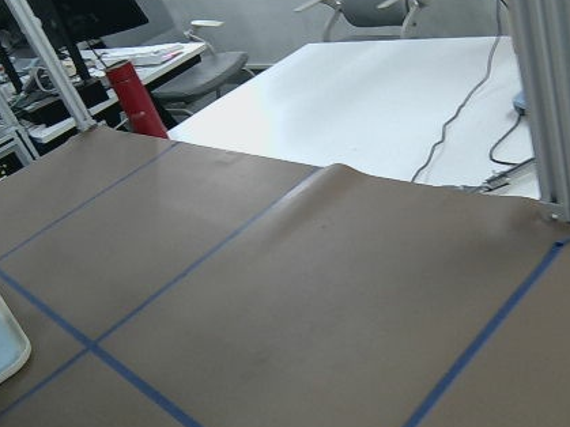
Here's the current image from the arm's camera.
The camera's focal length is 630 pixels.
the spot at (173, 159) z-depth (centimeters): 115.9
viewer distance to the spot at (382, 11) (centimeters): 260.5
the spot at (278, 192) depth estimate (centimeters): 90.0
